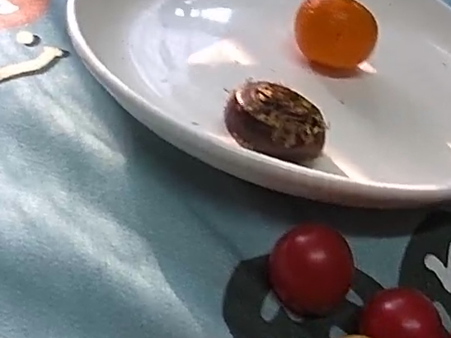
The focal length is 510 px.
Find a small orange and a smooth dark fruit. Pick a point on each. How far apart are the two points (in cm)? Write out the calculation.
Small orange: pixel (332, 26), depth ≈ 24.4 cm
Smooth dark fruit: pixel (310, 265), depth ≈ 16.5 cm
Difference in the image plane ≈ 12.0 cm
Depth difference = 24.4 − 16.5 = 7.9 cm
Straight-line distance = √(difference in the image plane² + depth difference²) = √(12.0² + 7.9²) = 14.4 cm
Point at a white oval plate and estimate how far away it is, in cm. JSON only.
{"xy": [186, 16], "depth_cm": 27.9}
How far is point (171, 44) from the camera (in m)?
0.259
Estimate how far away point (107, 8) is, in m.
0.251
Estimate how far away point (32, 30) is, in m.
0.258
